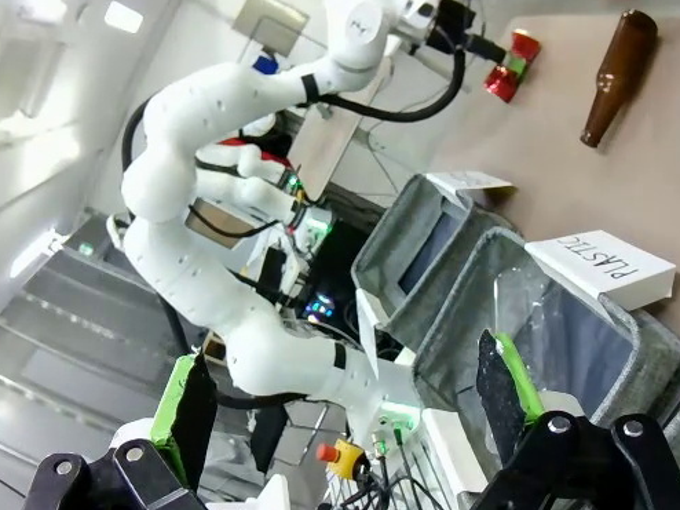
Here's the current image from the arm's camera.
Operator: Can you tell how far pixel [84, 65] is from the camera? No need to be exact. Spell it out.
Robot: three hundred sixty-six centimetres
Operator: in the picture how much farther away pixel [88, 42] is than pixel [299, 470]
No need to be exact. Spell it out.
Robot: fifty-three centimetres
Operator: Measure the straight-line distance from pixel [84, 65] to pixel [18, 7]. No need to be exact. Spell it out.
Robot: one hundred thirty-two centimetres
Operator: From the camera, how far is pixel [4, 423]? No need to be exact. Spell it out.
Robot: two hundred ninety-three centimetres
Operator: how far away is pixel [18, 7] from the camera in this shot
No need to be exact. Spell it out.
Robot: two hundred thirty-six centimetres
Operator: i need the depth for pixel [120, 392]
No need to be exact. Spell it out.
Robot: three hundred eighty-seven centimetres
